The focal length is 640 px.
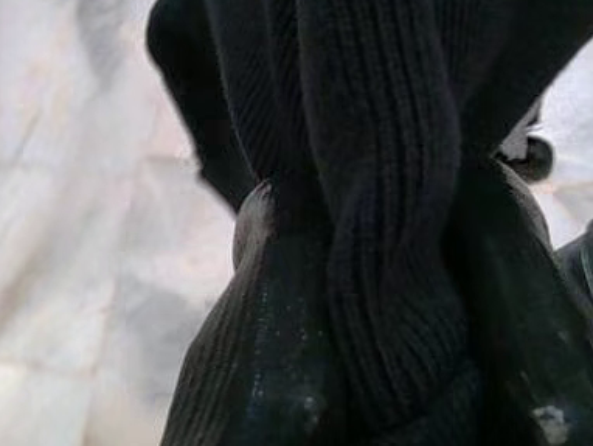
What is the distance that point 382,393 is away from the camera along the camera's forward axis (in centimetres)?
5.9

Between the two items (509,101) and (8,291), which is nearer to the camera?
(509,101)

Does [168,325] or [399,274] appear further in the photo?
[168,325]

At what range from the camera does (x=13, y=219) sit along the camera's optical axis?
913 millimetres

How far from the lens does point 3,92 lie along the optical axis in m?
0.96

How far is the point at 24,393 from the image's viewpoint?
0.85 metres

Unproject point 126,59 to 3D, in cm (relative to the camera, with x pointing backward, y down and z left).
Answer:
(-96.0, -25.1, 26.1)

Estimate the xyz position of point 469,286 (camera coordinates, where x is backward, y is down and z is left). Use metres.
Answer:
(-0.063, 0.006, -0.017)

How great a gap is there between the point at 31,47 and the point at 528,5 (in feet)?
3.40

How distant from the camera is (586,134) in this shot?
0.85 m

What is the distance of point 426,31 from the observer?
0.192 feet

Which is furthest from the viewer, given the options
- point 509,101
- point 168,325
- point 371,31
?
point 168,325

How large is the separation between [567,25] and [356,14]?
0.04 metres

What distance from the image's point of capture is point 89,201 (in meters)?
0.91

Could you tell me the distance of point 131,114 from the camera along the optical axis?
93.7 centimetres

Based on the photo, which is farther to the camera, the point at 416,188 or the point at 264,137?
the point at 264,137

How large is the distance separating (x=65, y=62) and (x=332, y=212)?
1.00 meters

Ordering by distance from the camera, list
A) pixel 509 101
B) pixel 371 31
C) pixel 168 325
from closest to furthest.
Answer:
pixel 371 31
pixel 509 101
pixel 168 325

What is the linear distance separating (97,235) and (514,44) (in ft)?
2.86

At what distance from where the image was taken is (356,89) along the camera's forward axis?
0.06m

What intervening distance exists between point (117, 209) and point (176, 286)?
0.472 feet

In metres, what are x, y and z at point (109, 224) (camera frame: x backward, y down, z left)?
(-0.897, 0.001, 0.261)

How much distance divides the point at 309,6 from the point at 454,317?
33mm
